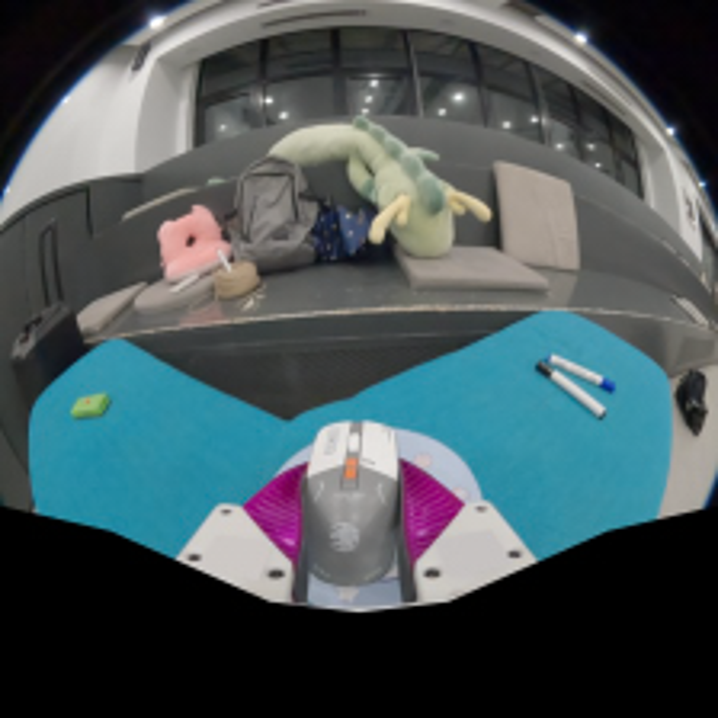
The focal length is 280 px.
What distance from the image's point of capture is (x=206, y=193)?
91.4 centimetres

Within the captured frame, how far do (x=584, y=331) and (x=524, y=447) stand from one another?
0.444m

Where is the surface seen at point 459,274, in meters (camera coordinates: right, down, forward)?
(0.281, -0.234, 0.727)

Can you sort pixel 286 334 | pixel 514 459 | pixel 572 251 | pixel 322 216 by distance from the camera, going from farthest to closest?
pixel 572 251 > pixel 322 216 > pixel 286 334 > pixel 514 459

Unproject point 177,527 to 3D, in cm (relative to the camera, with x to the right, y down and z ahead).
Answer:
(-18.0, 16.8, 19.2)

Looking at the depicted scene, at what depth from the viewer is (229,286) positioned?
746 millimetres

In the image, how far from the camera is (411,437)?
0.948ft

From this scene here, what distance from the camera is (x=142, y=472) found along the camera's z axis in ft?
0.793

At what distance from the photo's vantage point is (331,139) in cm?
83.7

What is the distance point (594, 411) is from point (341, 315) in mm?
525

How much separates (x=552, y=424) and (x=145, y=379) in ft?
2.180

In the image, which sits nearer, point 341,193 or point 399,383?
point 399,383

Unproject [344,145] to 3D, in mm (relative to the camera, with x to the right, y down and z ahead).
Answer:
(-56, -793, 826)

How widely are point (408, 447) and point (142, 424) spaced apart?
37.5cm

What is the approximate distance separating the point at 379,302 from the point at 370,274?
25.5cm

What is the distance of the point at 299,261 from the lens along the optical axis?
36.98 inches

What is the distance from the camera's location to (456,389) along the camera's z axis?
36.8 cm

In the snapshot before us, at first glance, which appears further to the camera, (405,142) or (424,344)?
(405,142)

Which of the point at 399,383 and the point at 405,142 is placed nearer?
the point at 399,383

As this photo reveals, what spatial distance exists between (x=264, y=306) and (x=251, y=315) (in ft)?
0.188

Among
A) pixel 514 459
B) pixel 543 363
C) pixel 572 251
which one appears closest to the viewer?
pixel 514 459

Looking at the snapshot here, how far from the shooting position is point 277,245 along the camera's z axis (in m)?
0.853

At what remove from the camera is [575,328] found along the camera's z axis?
50.7 centimetres
